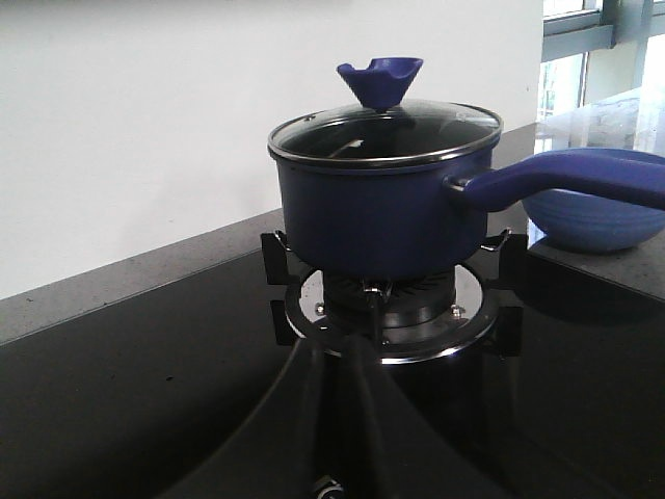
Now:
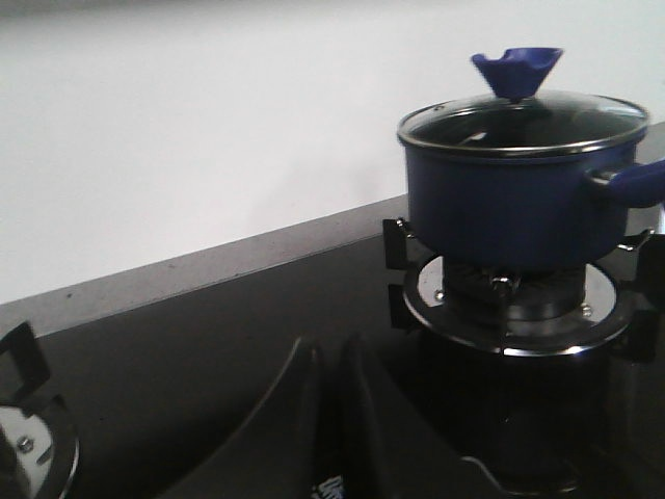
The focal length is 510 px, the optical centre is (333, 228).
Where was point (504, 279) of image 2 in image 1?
[374, 289]
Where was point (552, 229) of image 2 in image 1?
[418, 236]
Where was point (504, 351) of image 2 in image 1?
[382, 361]
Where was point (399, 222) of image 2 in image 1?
[277, 236]
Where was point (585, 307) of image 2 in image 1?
[455, 308]
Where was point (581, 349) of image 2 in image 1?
[455, 350]
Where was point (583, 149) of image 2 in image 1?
[441, 157]
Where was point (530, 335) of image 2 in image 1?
[406, 341]
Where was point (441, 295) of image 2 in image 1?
[321, 309]
